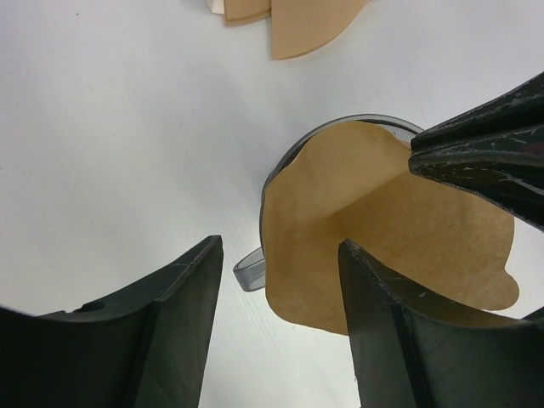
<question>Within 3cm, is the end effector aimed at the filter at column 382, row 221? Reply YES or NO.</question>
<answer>NO</answer>
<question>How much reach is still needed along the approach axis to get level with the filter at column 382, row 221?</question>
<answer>3.2cm</answer>
